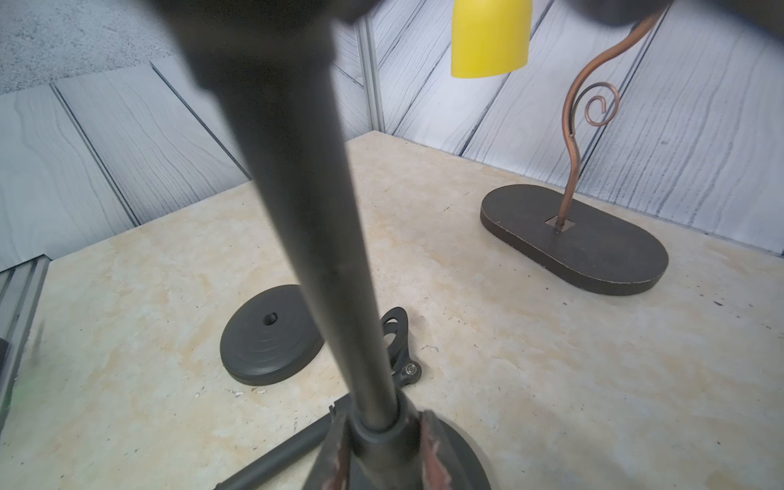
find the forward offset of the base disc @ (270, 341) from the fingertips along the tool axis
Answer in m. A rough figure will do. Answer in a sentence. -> The remaining forward travel before the fingers are even with the base disc @ (270, 341) is 0.14 m.
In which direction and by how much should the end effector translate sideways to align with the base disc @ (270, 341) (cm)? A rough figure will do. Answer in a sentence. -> Laterally, the base disc @ (270, 341) lies away from the gripper tips by 12 cm left.
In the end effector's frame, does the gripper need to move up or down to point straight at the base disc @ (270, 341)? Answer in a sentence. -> In the gripper's frame, pointing straight at the base disc @ (270, 341) requires the gripper to move down.
